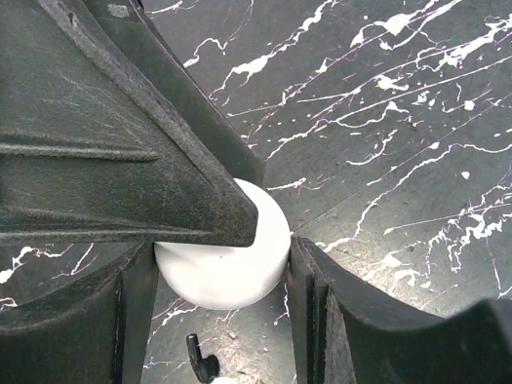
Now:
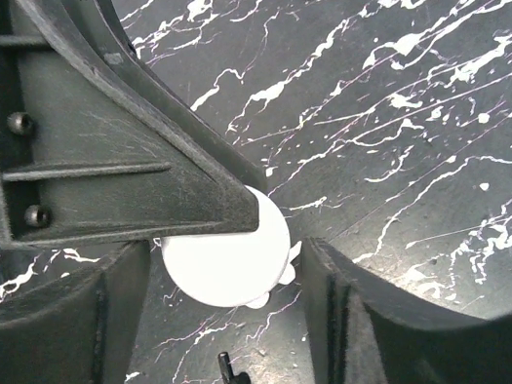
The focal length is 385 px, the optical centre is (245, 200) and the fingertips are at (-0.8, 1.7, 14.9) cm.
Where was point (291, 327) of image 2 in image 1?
[263, 310]
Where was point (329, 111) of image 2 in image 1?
[313, 89]
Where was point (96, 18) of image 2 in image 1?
out of view
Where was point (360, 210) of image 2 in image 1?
[340, 193]
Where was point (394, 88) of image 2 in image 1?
[381, 69]
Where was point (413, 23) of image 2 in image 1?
[405, 3]
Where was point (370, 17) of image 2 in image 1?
out of view
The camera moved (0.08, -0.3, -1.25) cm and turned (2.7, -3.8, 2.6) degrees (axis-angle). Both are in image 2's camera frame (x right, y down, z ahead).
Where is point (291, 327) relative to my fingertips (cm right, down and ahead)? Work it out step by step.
Same point in image 1: (263, 310)
Lens distortion: small
Without the rotation = (263, 310) rotated by (-2.7, 3.8, -2.6) degrees = (295, 329)
Parallax in x = 295 − 291 = 4 px, too small to triangulate
Depth ≈ 26.1 cm
Right of the camera = (x − centre x) × depth / focal length = (291 − 245) × 26.1 / 385 = 3.1 cm
Down from the camera = (y − centre y) × depth / focal length = (327 − 200) × 26.1 / 385 = 8.6 cm
From the fingertips = (right, down, depth) − fingertips = (3.1, 8.6, 26.1) − (-0.8, 1.7, 14.9) = (3.9, 6.9, 11.2) cm
Between the fingers? no
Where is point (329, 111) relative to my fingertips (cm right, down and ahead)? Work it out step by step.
Same point in image 1: (313, 89)
Lens distortion: small
Without the rotation = (313, 89) rotated by (-2.7, 3.8, -2.6) degrees = (334, 104)
Parallax in y = 104 − 111 = -7 px, too small to triangulate
Depth ≈ 29.3 cm
Right of the camera = (x − centre x) × depth / focal length = (329 − 245) × 29.3 / 385 = 6.4 cm
Down from the camera = (y − centre y) × depth / focal length = (111 − 200) × 29.3 / 385 = -6.8 cm
From the fingertips = (right, down, depth) − fingertips = (6.4, -6.8, 29.3) − (-0.8, 1.7, 14.9) = (7.2, -8.5, 14.4) cm
Between the fingers? no
